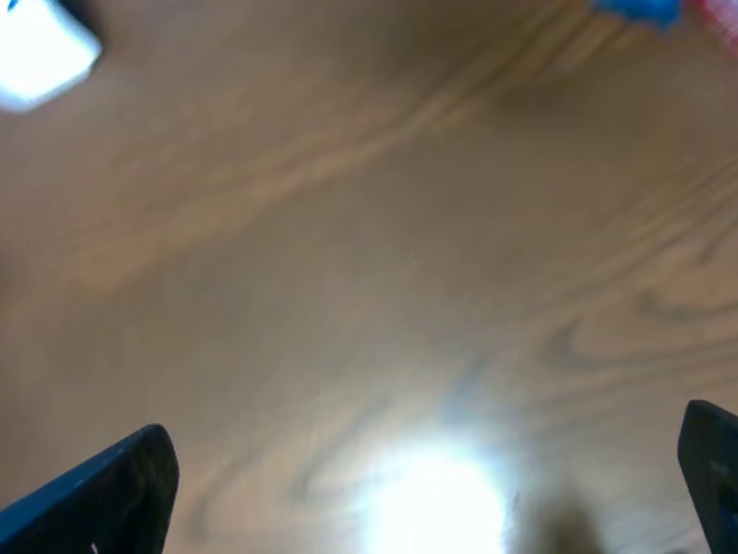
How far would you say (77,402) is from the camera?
457 mm

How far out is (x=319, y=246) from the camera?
415 millimetres

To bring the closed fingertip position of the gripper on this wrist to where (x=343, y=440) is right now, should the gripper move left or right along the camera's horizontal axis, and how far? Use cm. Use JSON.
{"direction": "left", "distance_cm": 2.8}

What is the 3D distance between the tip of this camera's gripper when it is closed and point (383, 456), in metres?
0.317

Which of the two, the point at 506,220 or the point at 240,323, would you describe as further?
the point at 240,323

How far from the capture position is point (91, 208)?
1.521 feet

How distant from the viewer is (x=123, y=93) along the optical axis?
463mm

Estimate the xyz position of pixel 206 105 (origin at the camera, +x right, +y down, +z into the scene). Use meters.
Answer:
(-0.139, -0.149, 0.445)

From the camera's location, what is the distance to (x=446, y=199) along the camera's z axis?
0.394 meters

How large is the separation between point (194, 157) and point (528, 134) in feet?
0.926

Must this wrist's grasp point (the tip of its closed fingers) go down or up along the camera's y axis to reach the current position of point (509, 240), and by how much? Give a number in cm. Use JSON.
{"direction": "up", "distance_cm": 6.3}

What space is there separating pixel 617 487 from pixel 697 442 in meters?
0.323

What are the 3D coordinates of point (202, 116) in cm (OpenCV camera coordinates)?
(-14.3, -14.0, 44.5)

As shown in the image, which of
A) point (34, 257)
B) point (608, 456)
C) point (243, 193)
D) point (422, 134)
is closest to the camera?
point (608, 456)

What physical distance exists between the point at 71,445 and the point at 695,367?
0.516 metres

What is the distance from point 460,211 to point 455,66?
0.119m

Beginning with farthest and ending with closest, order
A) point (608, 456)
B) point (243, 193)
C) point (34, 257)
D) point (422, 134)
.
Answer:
1. point (34, 257)
2. point (243, 193)
3. point (422, 134)
4. point (608, 456)

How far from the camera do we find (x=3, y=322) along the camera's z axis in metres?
0.478

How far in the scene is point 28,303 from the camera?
18.64 inches

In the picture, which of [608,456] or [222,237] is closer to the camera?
[608,456]

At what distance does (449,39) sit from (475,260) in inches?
7.20

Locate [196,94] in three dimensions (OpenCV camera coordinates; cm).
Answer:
(-15.0, -15.9, 44.8)

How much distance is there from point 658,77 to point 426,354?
0.916 feet

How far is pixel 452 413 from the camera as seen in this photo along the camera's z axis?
1.254 ft

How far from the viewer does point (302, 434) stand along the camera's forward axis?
16.10 inches

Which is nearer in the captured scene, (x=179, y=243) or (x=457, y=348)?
(x=457, y=348)

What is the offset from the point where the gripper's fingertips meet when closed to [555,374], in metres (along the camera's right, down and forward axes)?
(0.133, 0.039, 0.272)
